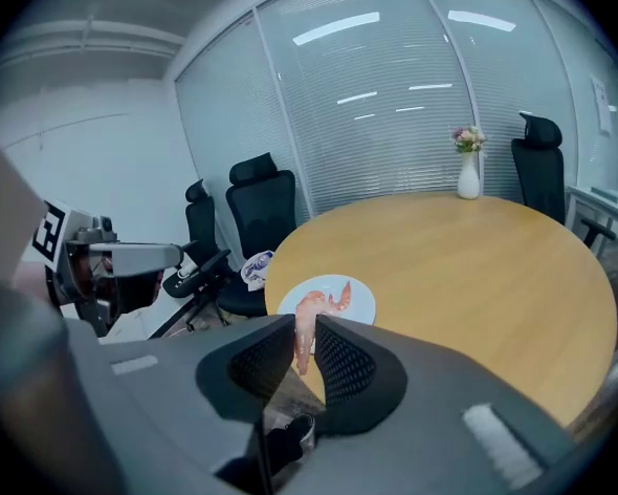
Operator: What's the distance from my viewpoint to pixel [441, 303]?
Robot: 191 mm
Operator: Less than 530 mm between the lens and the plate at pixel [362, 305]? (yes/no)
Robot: yes
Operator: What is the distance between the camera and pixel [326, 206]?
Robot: 1015 mm
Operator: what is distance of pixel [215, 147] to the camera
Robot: 1064 mm
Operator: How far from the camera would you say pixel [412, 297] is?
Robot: 221 mm
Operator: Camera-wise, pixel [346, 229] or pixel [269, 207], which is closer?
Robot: pixel [346, 229]
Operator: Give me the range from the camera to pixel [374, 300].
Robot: 225 mm
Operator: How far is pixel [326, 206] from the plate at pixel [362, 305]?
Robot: 869 mm
